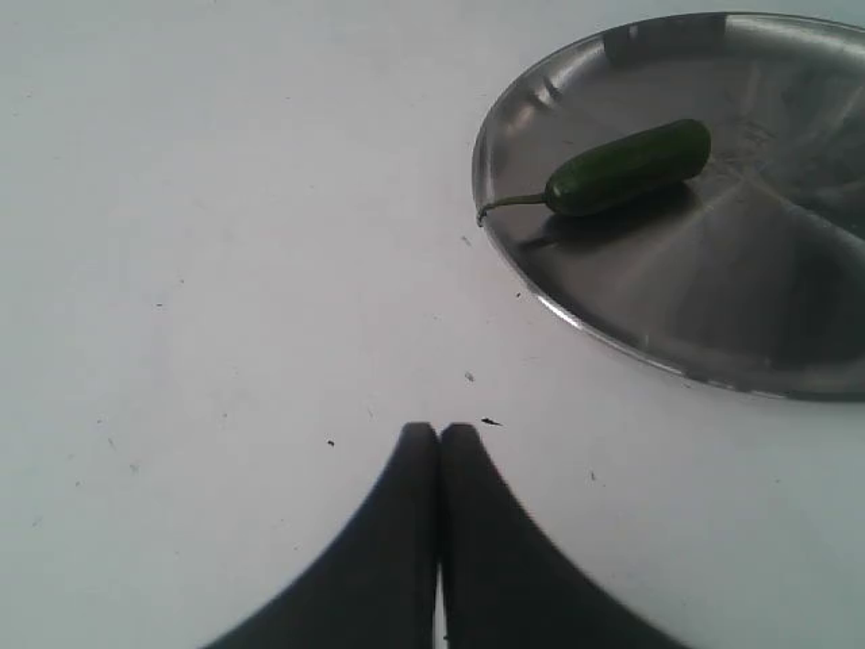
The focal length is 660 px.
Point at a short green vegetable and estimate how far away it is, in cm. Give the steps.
Position in the image: (646, 161)
Opposite edges: (584, 153), (605, 209)
Apparent span = √((605 − 584)² + (209 − 153)²) = 60 px
Actual span ≈ 2.6 cm
Depth = focal length × actual span ÷ apparent span = 660 × 2.6 ÷ 60 = 28.6 cm
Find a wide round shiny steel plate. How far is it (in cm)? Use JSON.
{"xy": [725, 277], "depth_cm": 27.2}
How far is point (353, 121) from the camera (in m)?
0.383
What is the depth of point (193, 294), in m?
0.300
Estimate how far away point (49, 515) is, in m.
0.232
